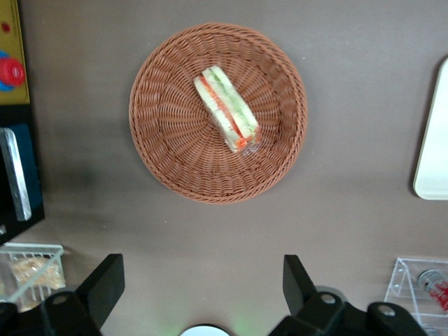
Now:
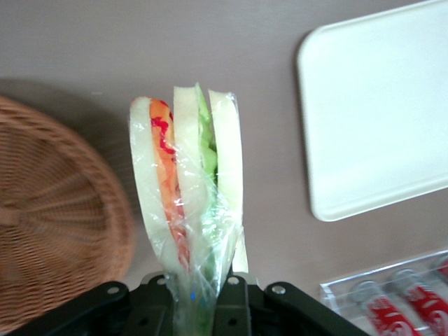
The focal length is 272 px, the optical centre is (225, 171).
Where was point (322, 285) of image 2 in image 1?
[399, 259]
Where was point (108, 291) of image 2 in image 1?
on the gripper
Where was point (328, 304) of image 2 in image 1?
[399, 279]
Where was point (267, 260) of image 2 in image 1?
[364, 219]
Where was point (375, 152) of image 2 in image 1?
out of view
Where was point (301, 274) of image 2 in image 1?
[385, 241]
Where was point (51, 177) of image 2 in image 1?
[257, 103]
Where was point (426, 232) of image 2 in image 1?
out of view
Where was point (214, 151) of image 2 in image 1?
out of view
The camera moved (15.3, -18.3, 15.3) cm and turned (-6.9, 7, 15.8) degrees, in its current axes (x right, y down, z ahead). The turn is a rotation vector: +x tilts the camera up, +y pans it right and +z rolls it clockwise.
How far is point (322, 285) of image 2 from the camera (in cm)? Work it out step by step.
Same point in image 1: (399, 259)
Lens distortion: small
Without the rotation = (399, 259) rotated by (6.9, -7, -15.8) degrees = (364, 178)
Disparity in y = 178 - 285 = -107 px
Pixels from centre = 178 - 171 = 7 px
Depth = (focal length · move down - pixels from centre · move ahead) / disparity = (272 · (-18.3) - 7 · 15.3) / (-107) = (-4977.6 - 107.1) / (-107) = -5084.7 / (-107) = 47.5 cm
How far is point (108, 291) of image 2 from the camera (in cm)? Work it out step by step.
Same point in image 1: it moves with the camera, so can't triangulate
Depth ≈ 10.6 cm
